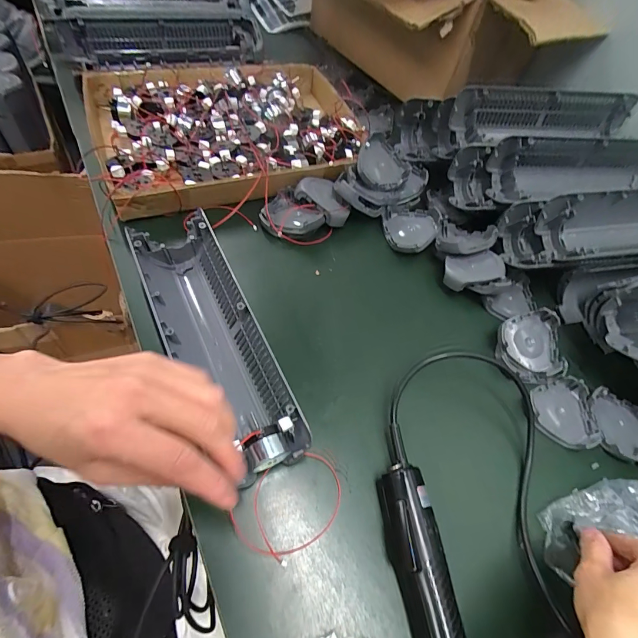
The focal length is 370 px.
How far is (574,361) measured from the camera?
0.44 m

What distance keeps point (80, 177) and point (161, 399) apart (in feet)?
2.70

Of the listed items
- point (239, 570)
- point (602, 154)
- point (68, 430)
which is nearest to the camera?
point (68, 430)

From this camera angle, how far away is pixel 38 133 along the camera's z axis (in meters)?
0.86

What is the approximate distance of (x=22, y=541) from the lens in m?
0.30

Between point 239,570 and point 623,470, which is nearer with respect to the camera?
point 239,570

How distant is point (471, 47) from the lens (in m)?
0.59

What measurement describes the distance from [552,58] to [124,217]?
756 millimetres

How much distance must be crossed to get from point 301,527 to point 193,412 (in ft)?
0.55

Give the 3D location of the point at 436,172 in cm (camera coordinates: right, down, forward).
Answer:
(18.2, -22.5, 57.3)

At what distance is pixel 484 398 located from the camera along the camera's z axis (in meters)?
0.41

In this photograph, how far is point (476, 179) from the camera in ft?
1.75

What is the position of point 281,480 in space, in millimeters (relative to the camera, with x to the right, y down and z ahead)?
(-35, 153, 338)

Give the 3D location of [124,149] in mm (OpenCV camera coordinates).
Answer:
(-259, -225, 515)

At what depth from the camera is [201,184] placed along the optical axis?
47.5 centimetres

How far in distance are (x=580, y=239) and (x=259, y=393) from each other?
472mm

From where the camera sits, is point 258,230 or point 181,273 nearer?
point 181,273

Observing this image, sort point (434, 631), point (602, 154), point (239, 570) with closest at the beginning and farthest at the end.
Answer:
point (434, 631), point (239, 570), point (602, 154)

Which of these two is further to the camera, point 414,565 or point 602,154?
point 602,154

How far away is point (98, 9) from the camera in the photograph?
0.64m

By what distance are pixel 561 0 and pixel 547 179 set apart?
29.7 cm

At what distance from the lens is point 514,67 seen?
67.0 centimetres

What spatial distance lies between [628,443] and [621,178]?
406 millimetres
